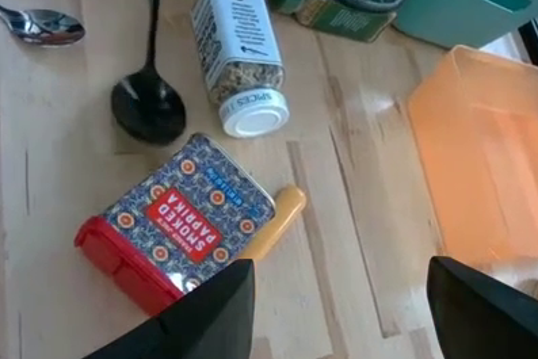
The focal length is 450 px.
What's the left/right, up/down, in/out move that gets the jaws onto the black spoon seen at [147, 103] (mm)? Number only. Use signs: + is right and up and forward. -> (-107, 22, 169)
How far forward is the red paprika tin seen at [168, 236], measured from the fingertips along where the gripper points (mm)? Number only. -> 105
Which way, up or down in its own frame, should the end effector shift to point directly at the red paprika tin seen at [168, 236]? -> down
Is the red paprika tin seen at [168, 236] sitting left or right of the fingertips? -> left
